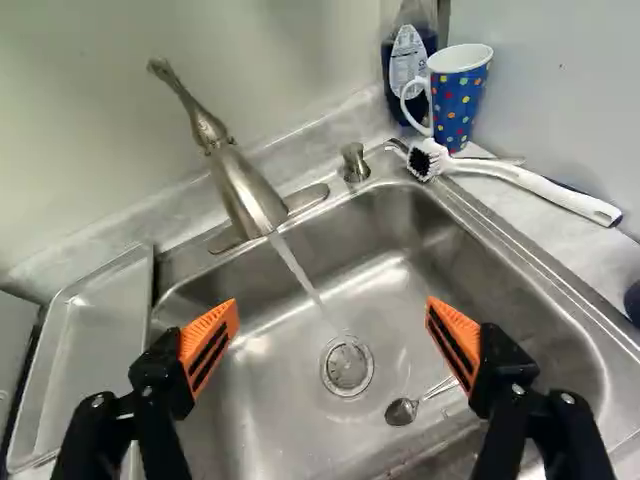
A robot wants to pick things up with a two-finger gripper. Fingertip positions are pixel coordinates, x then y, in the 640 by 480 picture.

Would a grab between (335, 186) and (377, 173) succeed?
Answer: No

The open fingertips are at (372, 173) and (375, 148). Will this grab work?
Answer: No

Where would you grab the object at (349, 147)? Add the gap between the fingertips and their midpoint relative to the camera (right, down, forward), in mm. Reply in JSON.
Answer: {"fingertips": [[337, 171], [373, 156]], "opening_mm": 74, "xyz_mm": [49, -160, 448]}

